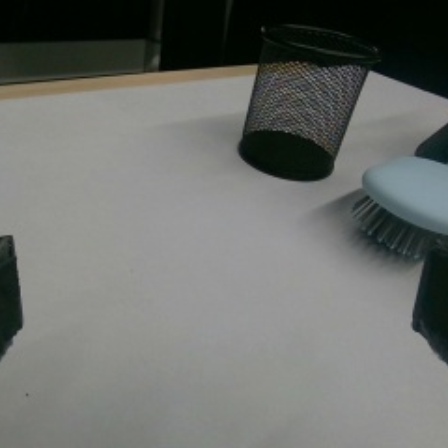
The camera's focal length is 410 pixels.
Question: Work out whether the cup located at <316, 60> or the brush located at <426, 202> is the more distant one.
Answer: The cup lies farther out.

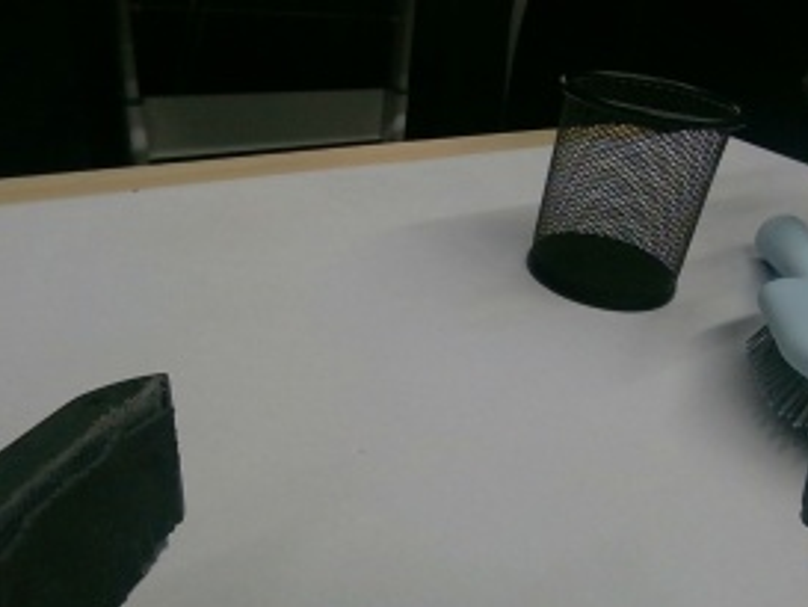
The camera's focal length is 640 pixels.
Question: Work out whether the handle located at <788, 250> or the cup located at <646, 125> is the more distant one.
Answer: The handle lies farther out.

